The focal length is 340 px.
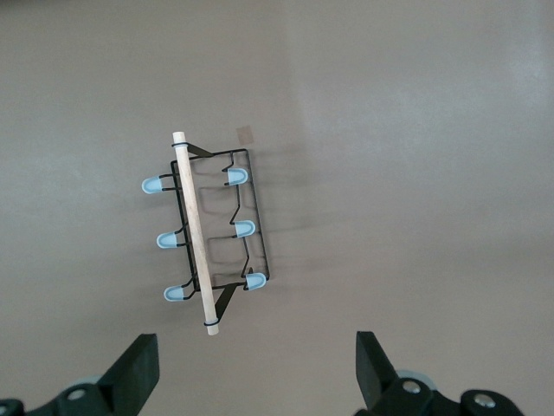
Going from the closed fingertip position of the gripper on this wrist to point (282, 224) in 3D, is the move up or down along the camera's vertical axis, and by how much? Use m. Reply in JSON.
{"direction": "up", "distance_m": 0.040}

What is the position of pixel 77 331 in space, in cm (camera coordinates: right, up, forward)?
(-36.1, -21.3, 59.3)

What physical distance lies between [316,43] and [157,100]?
27.9cm

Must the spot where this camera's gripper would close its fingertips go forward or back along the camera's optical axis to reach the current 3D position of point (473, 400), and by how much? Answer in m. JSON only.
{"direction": "back", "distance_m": 0.069}

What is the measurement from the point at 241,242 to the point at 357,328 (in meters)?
0.252

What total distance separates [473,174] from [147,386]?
0.590 meters

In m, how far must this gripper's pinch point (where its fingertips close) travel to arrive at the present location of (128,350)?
0.060

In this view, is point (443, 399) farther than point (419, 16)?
No

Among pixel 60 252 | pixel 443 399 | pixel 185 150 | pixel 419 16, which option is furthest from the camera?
pixel 60 252

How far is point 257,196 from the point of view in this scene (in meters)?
0.571

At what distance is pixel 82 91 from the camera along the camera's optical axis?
1.834 feet

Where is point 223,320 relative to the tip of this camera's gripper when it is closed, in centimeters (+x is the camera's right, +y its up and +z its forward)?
(-8.8, -12.8, 42.5)

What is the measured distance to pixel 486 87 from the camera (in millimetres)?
553

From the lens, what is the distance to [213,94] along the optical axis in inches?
21.96

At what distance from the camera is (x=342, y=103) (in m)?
0.558

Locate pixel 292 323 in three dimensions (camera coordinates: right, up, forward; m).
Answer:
(0.022, -0.196, 0.588)

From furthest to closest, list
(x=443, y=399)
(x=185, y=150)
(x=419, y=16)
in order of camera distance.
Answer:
(x=419, y=16)
(x=185, y=150)
(x=443, y=399)

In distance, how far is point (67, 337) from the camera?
0.594m

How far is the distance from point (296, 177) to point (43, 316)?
0.511m

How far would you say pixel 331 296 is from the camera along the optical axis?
584mm

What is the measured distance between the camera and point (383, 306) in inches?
23.01

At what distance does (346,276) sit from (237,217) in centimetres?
21.4

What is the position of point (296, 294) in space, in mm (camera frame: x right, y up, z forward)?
(29, -143, 584)

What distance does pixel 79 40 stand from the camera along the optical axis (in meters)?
0.552

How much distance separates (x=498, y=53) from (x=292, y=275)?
0.504 meters

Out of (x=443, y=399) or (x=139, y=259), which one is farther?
(x=139, y=259)

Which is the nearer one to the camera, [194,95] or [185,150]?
[185,150]
